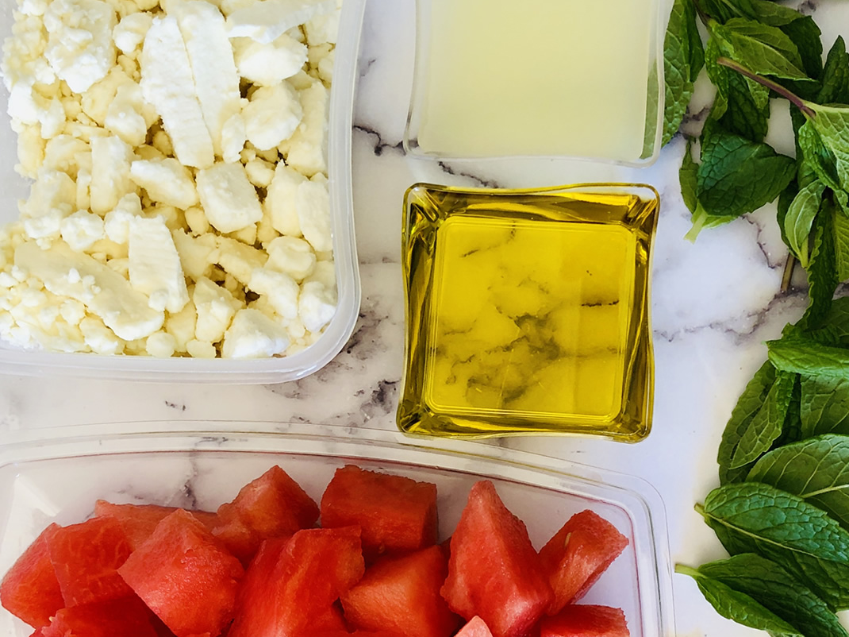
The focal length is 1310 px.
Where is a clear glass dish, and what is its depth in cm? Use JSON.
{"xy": [539, 34], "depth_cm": 38.4}
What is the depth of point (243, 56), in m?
0.363
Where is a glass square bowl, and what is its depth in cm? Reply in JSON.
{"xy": [528, 311], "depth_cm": 37.5}
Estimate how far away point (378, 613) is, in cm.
35.4
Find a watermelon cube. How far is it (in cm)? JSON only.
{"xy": [494, 567], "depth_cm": 34.5}
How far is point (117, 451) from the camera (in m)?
0.386
